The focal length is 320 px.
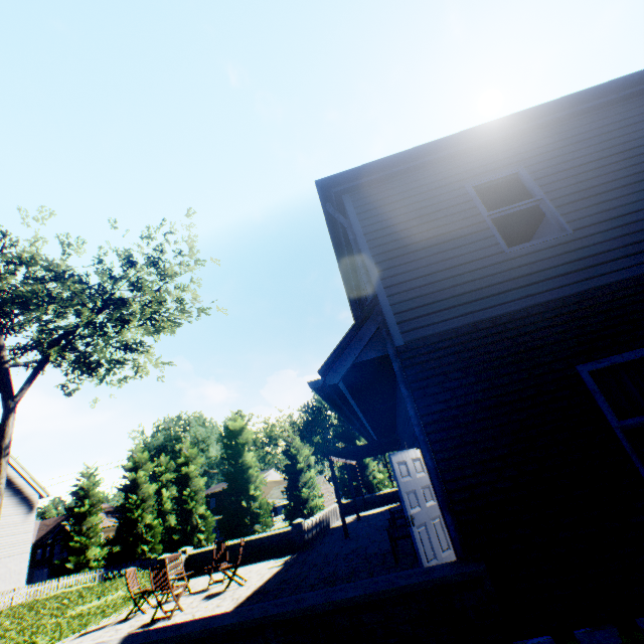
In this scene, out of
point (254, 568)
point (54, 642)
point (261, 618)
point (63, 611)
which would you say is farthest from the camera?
point (63, 611)

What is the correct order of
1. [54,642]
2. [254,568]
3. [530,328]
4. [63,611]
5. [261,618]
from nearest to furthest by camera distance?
[261,618]
[530,328]
[54,642]
[254,568]
[63,611]

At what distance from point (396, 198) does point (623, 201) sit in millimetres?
3468

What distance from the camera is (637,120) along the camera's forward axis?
5.59 metres

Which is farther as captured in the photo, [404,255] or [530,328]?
[404,255]

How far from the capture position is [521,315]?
4.62 meters

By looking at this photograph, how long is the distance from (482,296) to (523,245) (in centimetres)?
112

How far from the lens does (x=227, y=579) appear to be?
1058 cm

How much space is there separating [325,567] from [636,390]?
851 centimetres

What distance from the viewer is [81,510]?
30.9m

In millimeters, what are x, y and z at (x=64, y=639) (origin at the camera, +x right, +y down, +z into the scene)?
(-6562, 8103, 8219)

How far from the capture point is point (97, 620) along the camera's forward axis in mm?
9422

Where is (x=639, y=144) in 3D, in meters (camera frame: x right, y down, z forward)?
(5.31, -2.97, 5.38)

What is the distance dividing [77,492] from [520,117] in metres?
43.5

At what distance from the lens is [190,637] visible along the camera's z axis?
150 inches

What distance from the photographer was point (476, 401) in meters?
4.28

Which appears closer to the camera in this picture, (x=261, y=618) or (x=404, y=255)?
(x=261, y=618)

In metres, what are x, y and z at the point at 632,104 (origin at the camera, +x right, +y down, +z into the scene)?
(5.54, -3.89, 5.75)

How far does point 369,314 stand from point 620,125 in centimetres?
556

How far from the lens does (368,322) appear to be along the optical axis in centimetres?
517

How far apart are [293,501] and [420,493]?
25238 mm

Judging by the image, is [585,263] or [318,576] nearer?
[585,263]

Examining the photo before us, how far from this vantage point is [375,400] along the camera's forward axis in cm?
802
